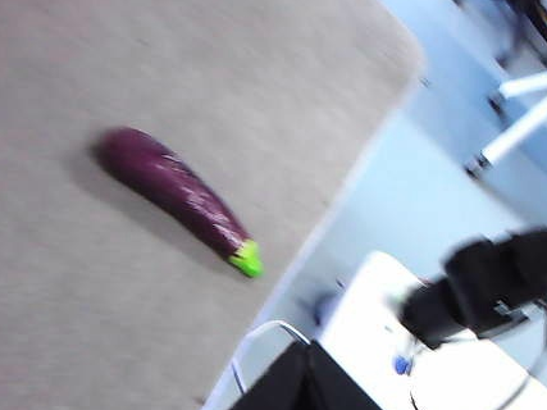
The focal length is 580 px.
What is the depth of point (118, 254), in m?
0.462
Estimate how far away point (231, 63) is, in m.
0.623
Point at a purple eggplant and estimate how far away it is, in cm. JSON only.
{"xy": [174, 195], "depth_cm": 48.5}
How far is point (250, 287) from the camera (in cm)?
51.4
